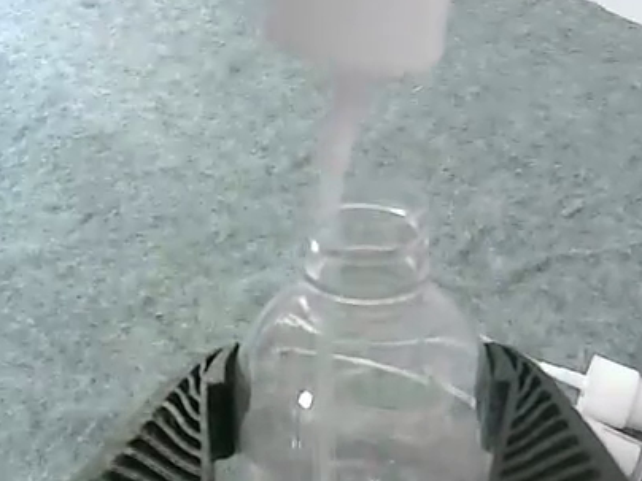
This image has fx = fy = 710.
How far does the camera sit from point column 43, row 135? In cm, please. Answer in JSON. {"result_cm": 37.5}
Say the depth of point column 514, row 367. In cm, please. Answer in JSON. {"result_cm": 11.9}
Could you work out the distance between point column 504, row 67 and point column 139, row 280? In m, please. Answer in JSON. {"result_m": 0.217}
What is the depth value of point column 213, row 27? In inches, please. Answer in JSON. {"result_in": 16.7}
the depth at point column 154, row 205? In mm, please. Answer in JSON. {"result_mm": 334}
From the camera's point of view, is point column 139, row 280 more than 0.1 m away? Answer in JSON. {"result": true}
